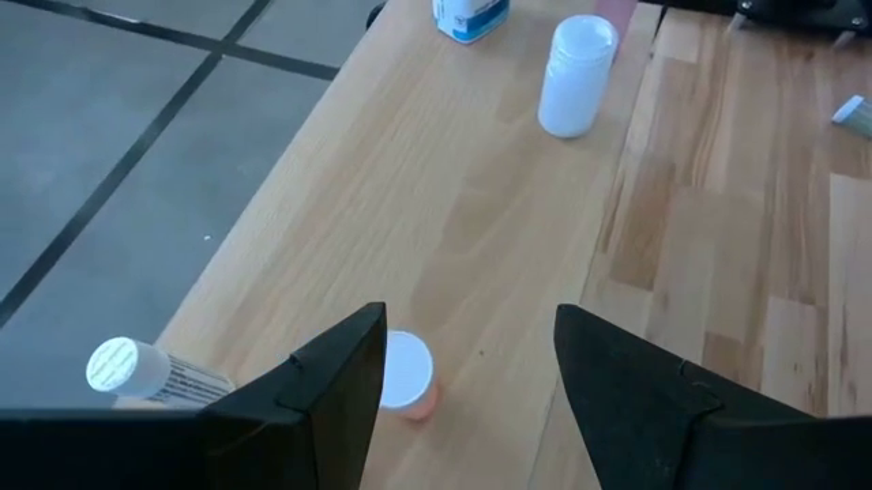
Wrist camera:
Toward the white bottle at <586, 34>: must the white cap at <403, 388> shift left or right in the frame?
right
So if the white bottle at <586, 34> were to go to where the small white-capped plastic bottle at <465, 29> is, what's that move in the camera's left/right, up/down and forward/back?
59 mm left, then 39 mm up, then 73 mm forward
The small white-capped plastic bottle at <465, 29> won't move. To reach it, does the white cap at <403, 388> go up or down in the image?
up
Can you tell me whether moving the gripper 10 mm forward would bring its fingertips beyond the white cap at <403, 388>?
nope
